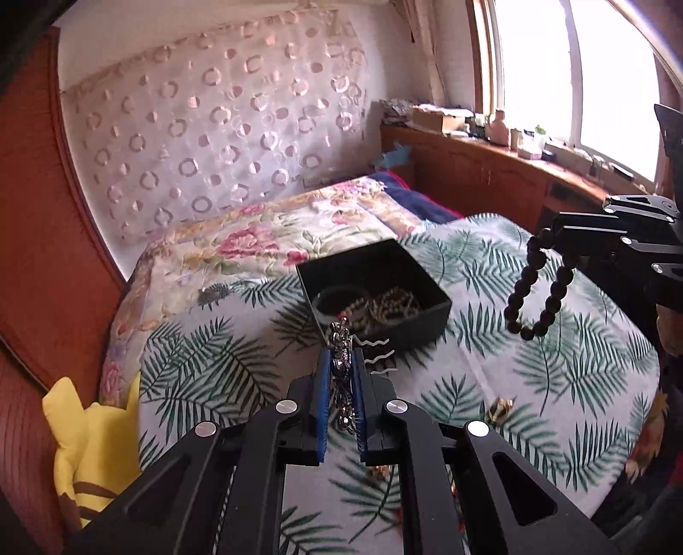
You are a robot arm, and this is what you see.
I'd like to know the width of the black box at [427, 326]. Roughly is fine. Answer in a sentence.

The real width of the black box at [427, 326] is roughly 13 centimeters.

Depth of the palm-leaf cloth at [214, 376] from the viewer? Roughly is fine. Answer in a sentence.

Measured from the camera, the palm-leaf cloth at [214, 376] is 27 centimeters away.

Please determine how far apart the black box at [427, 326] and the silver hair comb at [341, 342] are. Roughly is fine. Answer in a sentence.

Taking depth into account, the black box at [427, 326] and the silver hair comb at [341, 342] are 14 centimeters apart.

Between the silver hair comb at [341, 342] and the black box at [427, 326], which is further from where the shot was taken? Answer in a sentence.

Checking the black box at [427, 326] against the silver hair comb at [341, 342], the farther from the camera turns out to be the black box.

